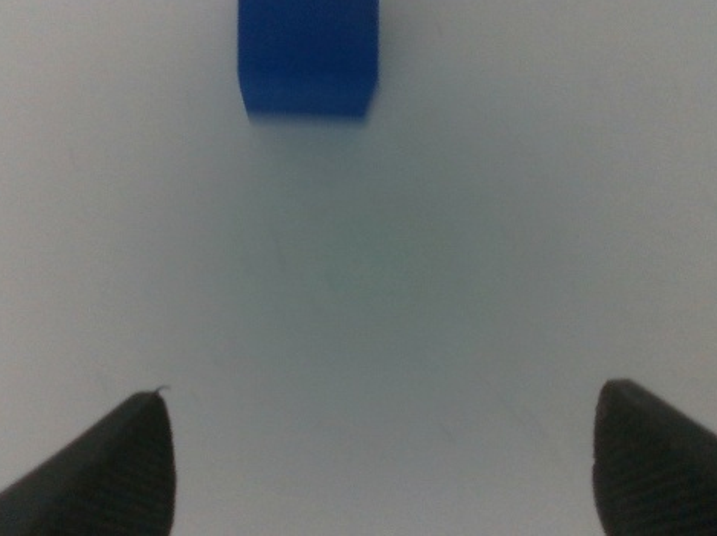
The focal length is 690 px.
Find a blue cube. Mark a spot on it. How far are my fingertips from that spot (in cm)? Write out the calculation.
Where the fingertips would meet: at (388, 430), depth: about 11.9 cm
Blue cube: at (306, 25), depth: about 25.4 cm
Forward = object depth - fingertip depth = 25.4 - 11.9 = 13.5 cm
Right of the fingertips: about -2.6 cm
Down from the fingertips: about -11.7 cm
Total distance = sqrt(forward^2 + right^2 + down^2) = sqrt(13.5^2 + (-2.6)^2 + (-11.7)^2) = 18.1 cm
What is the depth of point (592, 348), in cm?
30.5
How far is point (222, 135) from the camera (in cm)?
29.7
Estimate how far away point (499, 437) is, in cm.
30.1
